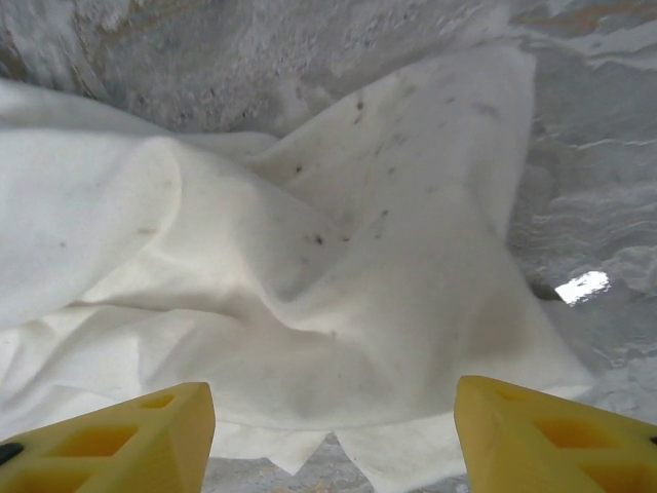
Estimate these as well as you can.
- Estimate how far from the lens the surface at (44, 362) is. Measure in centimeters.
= 19.9
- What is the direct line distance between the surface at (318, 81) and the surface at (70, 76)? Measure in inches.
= 4.9
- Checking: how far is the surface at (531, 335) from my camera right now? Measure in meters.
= 0.121
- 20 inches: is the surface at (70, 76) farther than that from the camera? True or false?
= false
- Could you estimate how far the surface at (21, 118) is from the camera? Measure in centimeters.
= 18.1
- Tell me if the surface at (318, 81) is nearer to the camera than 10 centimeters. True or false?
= false
